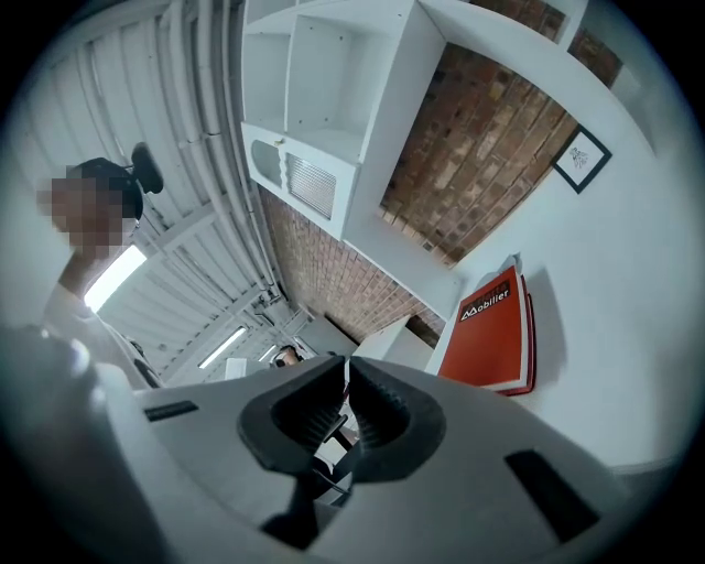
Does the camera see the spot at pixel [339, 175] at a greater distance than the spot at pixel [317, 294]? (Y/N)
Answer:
N.
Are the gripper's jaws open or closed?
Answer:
They look closed or very nearly so, with the tips almost meeting.
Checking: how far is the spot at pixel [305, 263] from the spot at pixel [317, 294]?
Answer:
Approx. 1.8 feet.
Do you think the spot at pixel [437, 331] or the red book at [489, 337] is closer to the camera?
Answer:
The red book at [489, 337].
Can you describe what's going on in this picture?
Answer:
A fisheye camera gives a tilted view of an indoor space with white shelving, brick walls and a white ceiling with bright strip lights. A red book and a small black-framed picture are on the white furniture to the right, while a person wearing a dark cap, face pixelated, is on the left. Two black gripper fingertips stick up at the bottom of the view.
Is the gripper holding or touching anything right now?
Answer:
No, there doesn't appear to be anything held between its black fingertips.
